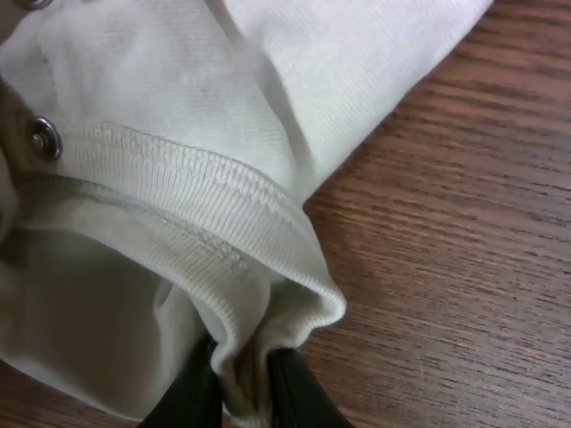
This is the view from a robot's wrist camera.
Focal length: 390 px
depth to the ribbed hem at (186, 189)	3.2 inches
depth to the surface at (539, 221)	3.6 inches
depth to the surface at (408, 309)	4.0 inches
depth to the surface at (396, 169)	3.6 inches
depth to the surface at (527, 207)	3.5 inches
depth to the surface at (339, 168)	3.6 inches
